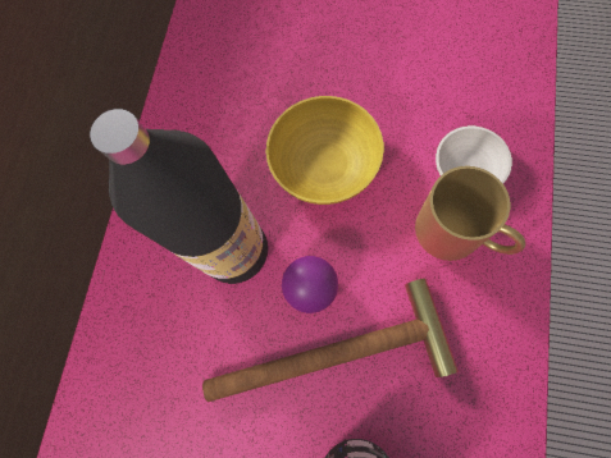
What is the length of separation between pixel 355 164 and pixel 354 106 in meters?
0.07

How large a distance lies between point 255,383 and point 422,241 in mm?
258

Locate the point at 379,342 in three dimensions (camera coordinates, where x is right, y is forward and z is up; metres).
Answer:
(0.084, 0.501, -0.129)

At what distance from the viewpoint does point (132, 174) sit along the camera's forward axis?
0.973ft

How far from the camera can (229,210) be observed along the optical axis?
1.257 feet

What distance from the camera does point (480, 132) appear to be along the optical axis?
1.855ft

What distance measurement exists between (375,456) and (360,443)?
0.05 meters

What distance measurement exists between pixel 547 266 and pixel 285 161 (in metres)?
0.35

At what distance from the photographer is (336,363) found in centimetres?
50.4

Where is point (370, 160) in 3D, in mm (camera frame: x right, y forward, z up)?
(84, 568, 88)

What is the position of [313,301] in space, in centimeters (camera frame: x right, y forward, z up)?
(0.9, 48.8, -8.0)

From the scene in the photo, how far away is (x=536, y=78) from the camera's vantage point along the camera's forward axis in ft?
1.99

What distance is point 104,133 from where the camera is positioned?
0.28m

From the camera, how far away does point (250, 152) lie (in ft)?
2.00

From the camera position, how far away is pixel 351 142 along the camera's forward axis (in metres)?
0.59

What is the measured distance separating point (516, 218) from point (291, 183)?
0.950 ft

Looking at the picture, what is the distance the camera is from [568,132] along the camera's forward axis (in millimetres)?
1282
